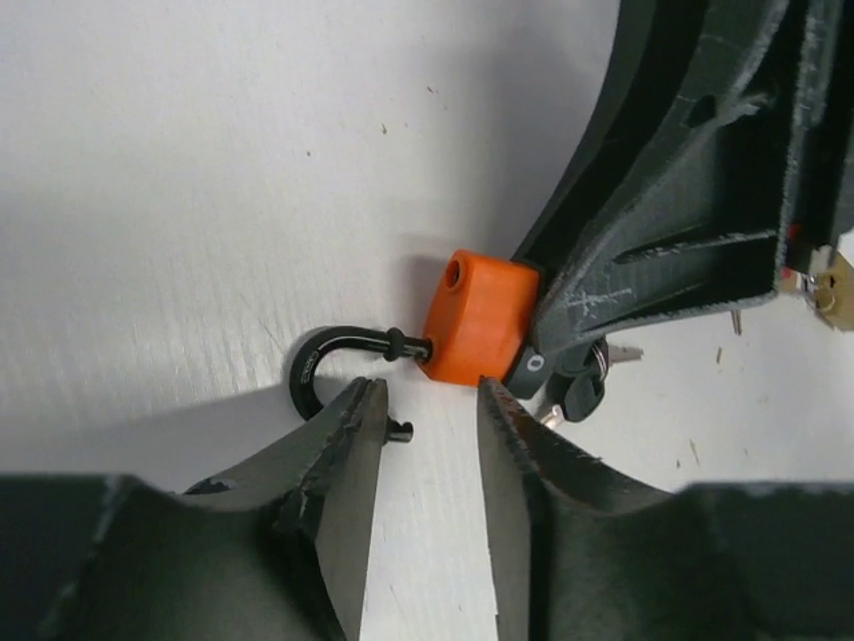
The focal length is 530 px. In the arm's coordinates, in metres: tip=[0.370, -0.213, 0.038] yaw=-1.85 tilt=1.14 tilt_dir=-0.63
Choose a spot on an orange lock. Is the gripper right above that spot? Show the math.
Orange lock: pixel (478, 319)
Where the gripper would land: (389, 390)
Gap right in the picture ≈ 0.016 m
Gap up in the picture ≈ 0.021 m
Picture right, in the arm's axes = (cos(yaw), sin(yaw)) = (cos(-1.85), sin(-1.85)) = (-0.276, -0.961)
Picture up, in the arm's axes = (-sin(yaw), cos(yaw)) = (0.961, -0.276)
Move = gap right × picture right + gap up × picture up = 0.016 × (-0.276, -0.961) + 0.021 × (0.961, -0.276) = (0.016, -0.021) m
Goal = tip + move = (0.370, -0.213) + (0.016, -0.021) = (0.386, -0.234) m
Distance to move = √(0.016² + (-0.021)²) = 0.026 m
Lined up (within 0.02 m)? 0.026 ≥ 0.02, so no
